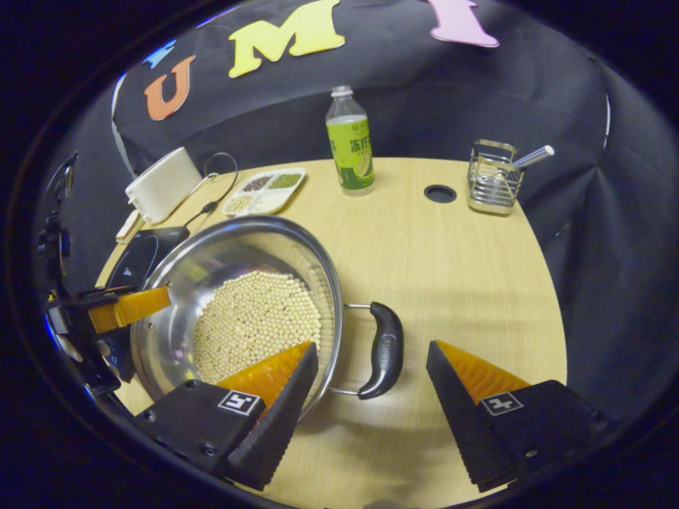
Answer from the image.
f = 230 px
Q1. How much larger is the depth of the point at column 428, row 180 than that of the point at column 434, row 390?
A1. 22.5 cm

Q2. In this picture, how far from the camera is the point at column 552, row 201?
A2. 46.6 cm

Q3. How far are the point at column 434, row 390 and the point at column 428, row 180 from each other?
A3. 38.4 cm

Q4. closest to cam between the point at column 542, row 293 and the point at column 335, row 248?
A4. the point at column 542, row 293

